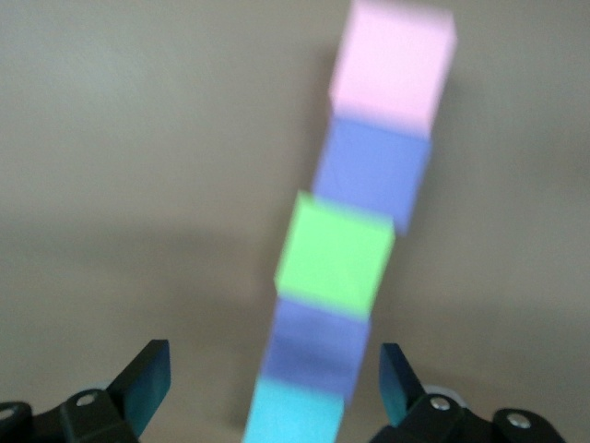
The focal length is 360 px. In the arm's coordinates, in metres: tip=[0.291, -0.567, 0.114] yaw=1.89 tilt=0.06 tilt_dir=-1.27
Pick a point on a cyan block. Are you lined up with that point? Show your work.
Cyan block: at (288, 413)
Spot straight below the gripper: (287, 315)
Offset right in the picture: about -0.002 m
Offset up in the picture: about -0.066 m
Picture right, in the arm's axes = (cos(yaw), sin(yaw)) = (cos(1.89), sin(1.89)) = (-0.314, 0.949)
Picture up, in the arm's axes = (-sin(yaw), cos(yaw)) = (-0.949, -0.314)
Move = offset right * picture right + offset up * picture up = -0.002 * (-0.314, 0.949) + (-0.066) * (-0.949, -0.314) = (0.063, 0.019) m
New position = tip + move = (0.291, -0.567) + (0.063, 0.019) = (0.354, -0.548) m
Distance to move = sqrt(0.063^2 + 0.019^2) = 0.066 m
Lined up (within 0.02 m)? 0.066 >= 0.02, so no
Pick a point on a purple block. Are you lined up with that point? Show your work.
Purple block: at (316, 346)
Spot straight below the gripper: (287, 315)
Offset right in the picture: about 0.018 m
Offset up in the picture: about -0.020 m
Picture right, in the arm's axes = (cos(yaw), sin(yaw)) = (cos(1.89), sin(1.89)) = (-0.314, 0.949)
Picture up, in the arm's axes = (-sin(yaw), cos(yaw)) = (-0.949, -0.314)
Move = offset right * picture right + offset up * picture up = 0.018 * (-0.314, 0.949) + (-0.020) * (-0.949, -0.314) = (0.013, 0.023) m
New position = tip + move = (0.291, -0.567) + (0.013, 0.023) = (0.304, -0.544) m
Distance to move = sqrt(0.013^2 + 0.023^2) = 0.026 m
Lined up (within 0.02 m)? 0.026 >= 0.02, so no
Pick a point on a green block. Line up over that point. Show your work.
Green block: at (336, 249)
Spot straight below the gripper: (287, 315)
Offset right in the picture: about 0.032 m
Offset up in the picture: about 0.042 m
Picture right, in the arm's axes = (cos(yaw), sin(yaw)) = (cos(1.89), sin(1.89)) = (-0.314, 0.949)
Picture up, in the arm's axes = (-sin(yaw), cos(yaw)) = (-0.949, -0.314)
Move = offset right * picture right + offset up * picture up = 0.032 * (-0.314, 0.949) + 0.042 * (-0.949, -0.314) = (-0.050, 0.017) m
New position = tip + move = (0.291, -0.567) + (-0.050, 0.017) = (0.241, -0.550) m
Distance to move = sqrt((-0.050)^2 + 0.017^2) = 0.053 m
Lined up to begin with (within 0.02 m)? 0.053 >= 0.02, so no
